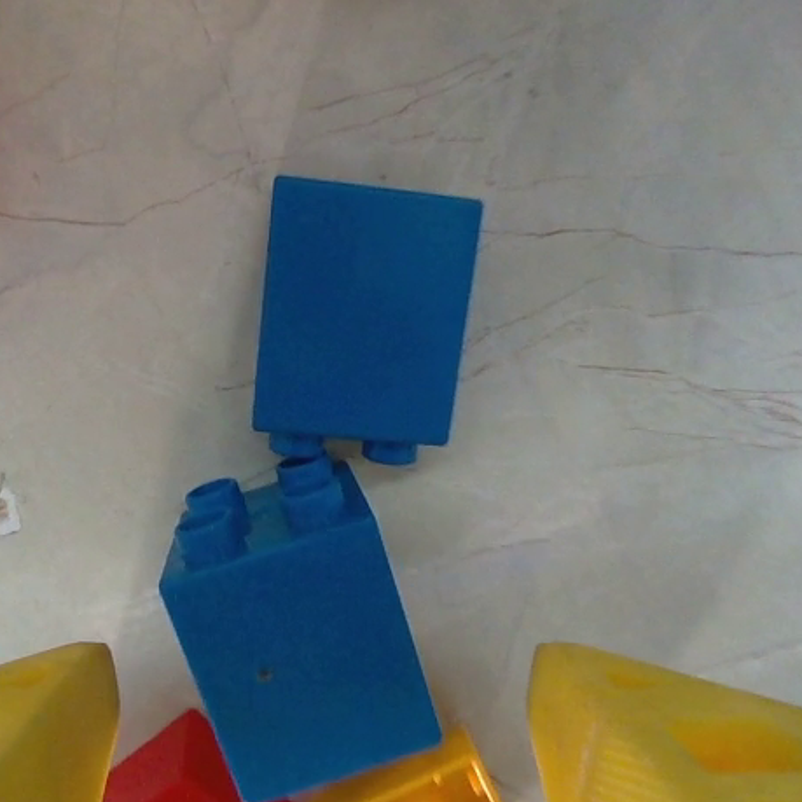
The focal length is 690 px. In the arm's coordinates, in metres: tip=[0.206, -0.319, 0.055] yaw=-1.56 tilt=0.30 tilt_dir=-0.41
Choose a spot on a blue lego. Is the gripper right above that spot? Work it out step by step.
Blue lego: pixel (297, 638)
Where the gripper would land: (317, 660)
Offset right in the image ≈ -0.003 m
Offset up in the image ≈ 0.004 m
Image right, in the arm's axes = (cos(yaw), sin(yaw)) = (cos(-1.56), sin(-1.56)) = (0.011, -1.000)
Image up, in the arm's axes = (-sin(yaw), cos(yaw)) = (1.000, 0.011)
Move = offset right · image right + offset up · image up = -0.003 · (0.011, -1.000) + 0.004 · (1.000, 0.011) = (0.004, 0.003) m
Target = tip + move = (0.206, -0.319) + (0.004, 0.003) = (0.210, -0.316) m
Distance to move = √(0.004² + 0.003²) = 0.005 m
Lined up (within 0.02 m)? 0.005 < 0.02, so yes
